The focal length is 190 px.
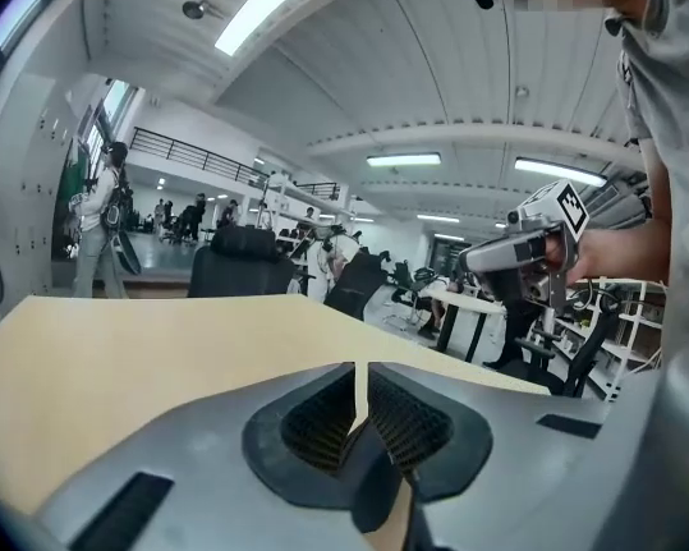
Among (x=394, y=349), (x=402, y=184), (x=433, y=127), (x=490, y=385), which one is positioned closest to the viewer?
(x=490, y=385)

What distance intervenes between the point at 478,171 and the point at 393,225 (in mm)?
2344

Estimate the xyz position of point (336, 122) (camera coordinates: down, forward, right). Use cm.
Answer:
(-226.8, 240.9, -15.9)

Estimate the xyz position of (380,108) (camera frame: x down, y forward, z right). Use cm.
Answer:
(-209.9, 192.1, 40.3)

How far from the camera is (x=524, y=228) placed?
0.614 ft

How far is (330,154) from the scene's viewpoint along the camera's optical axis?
10.706 feet

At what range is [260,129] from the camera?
2.627 meters

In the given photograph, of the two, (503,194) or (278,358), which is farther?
(503,194)

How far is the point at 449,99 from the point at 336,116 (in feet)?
5.053

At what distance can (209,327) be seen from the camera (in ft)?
1.428

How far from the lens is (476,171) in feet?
8.747

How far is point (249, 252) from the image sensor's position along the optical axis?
935mm

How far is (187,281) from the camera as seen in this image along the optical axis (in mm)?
2210

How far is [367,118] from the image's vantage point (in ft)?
7.169

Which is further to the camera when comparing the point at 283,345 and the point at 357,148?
the point at 357,148

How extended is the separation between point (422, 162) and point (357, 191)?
2.239 metres

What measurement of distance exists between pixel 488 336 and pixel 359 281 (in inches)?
119.35

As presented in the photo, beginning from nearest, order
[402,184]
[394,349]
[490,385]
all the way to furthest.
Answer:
[490,385] < [394,349] < [402,184]

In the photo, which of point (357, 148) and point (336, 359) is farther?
point (357, 148)

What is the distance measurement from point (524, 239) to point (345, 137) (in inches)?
135.06

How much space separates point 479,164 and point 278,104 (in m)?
3.215

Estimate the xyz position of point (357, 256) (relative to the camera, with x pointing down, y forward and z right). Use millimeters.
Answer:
(-200, 1994, 132)

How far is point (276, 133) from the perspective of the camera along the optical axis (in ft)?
9.350
